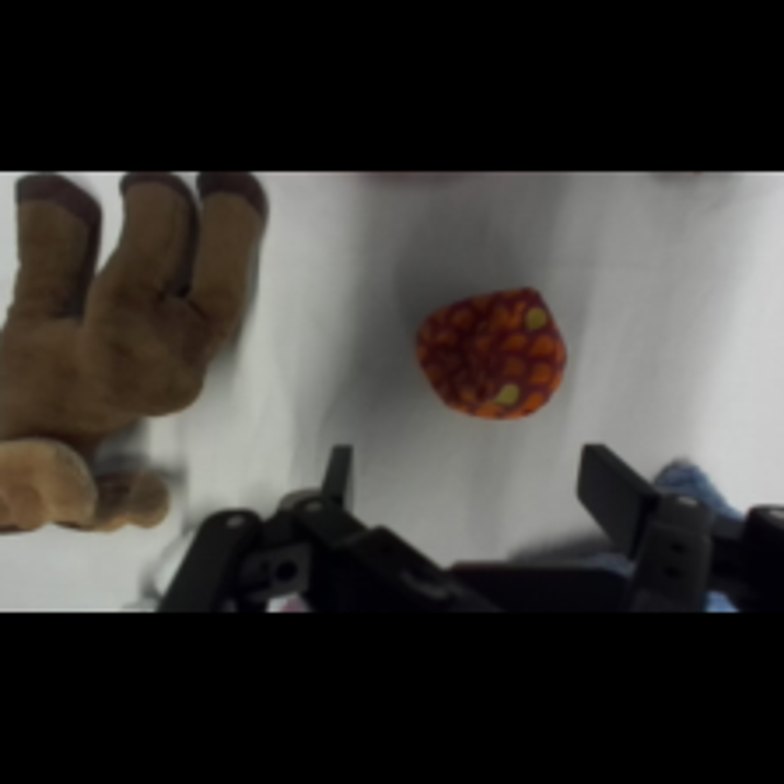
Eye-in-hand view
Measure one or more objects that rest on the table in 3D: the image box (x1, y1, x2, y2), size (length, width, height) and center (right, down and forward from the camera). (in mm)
1. orange patterned bean bag: [416, 290, 567, 420]; [66, 62, 52]; [50, -20, 225] mm

